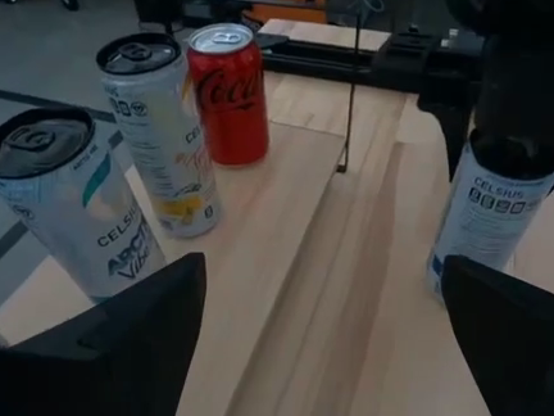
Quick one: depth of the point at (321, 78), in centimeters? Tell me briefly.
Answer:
The z-distance from the camera to the point at (321, 78) is 62.6 centimeters.
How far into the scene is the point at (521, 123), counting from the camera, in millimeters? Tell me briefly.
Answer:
The point at (521, 123) lies at roughly 184 millimeters from the camera.
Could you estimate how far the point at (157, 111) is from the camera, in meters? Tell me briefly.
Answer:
Along the camera's viewing axis, the point at (157, 111) is 0.265 meters out.
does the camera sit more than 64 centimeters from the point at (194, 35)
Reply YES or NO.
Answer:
NO.
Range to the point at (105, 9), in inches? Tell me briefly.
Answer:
Looking through the camera, the point at (105, 9) is about 126.6 inches away.
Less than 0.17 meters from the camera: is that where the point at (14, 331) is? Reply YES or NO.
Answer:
NO.
